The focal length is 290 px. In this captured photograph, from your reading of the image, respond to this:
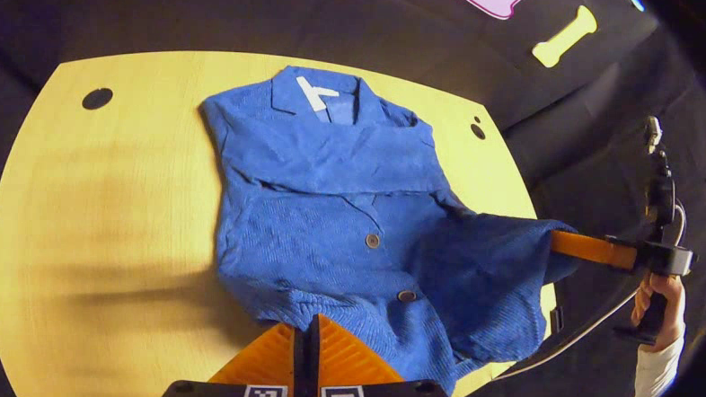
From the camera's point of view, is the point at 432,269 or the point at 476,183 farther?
the point at 476,183

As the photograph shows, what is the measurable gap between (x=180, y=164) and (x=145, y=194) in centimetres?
7.0

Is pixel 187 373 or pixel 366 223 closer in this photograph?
pixel 187 373

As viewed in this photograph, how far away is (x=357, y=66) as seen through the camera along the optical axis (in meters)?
0.598

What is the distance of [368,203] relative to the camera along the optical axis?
43.6 centimetres

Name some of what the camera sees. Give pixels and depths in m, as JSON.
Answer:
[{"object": "table", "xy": [90, 249], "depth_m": 0.243}]

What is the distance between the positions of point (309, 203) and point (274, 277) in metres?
0.128

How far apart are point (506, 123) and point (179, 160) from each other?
3.403 ft

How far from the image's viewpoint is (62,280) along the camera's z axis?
0.673 feet

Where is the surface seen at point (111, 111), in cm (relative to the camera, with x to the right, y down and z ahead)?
(-39.2, -18.3, 33.7)

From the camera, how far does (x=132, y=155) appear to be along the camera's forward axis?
1.067 feet

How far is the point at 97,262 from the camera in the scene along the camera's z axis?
241mm

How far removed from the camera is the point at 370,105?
0.534 meters

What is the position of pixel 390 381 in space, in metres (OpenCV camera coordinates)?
(0.016, 0.071, 0.081)

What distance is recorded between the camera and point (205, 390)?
0.061m

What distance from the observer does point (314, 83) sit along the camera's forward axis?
50.3 cm

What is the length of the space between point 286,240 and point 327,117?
10.50 inches

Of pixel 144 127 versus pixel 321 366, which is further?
pixel 144 127
